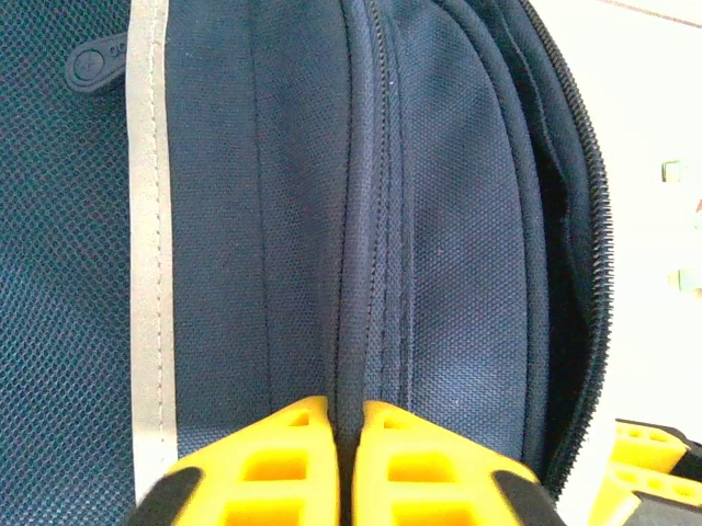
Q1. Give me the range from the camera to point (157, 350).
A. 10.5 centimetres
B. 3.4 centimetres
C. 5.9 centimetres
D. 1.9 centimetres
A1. A

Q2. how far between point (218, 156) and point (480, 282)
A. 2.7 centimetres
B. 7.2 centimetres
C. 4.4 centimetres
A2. B

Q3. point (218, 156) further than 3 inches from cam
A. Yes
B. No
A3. A

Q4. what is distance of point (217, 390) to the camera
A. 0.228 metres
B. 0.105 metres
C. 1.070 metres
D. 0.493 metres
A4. B

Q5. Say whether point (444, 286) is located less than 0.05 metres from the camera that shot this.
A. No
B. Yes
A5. A

